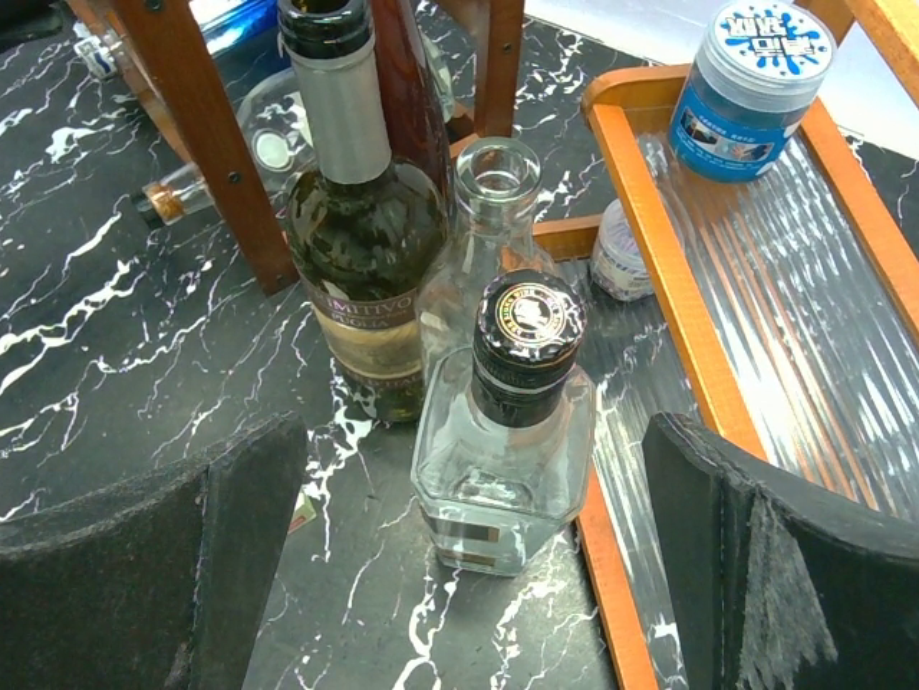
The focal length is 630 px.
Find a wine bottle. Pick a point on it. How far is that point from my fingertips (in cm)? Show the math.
Where the fingertips would meet: pixel (476, 425), depth ≈ 14.9 cm
Wine bottle: pixel (366, 204), depth ≈ 25.4 cm
Ahead = object depth - fingertip depth = 25.4 - 14.9 = 10.5 cm
Right of the fingertips ≈ -5.0 cm
Down from the fingertips ≈ -7.7 cm
Straight-line distance = √(ahead² + right² + down²) = √(10.5² + (-5.0)² + (-7.7)²) = 13.9 cm
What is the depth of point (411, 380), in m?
0.368
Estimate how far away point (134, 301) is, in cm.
46.2
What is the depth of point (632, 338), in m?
0.477
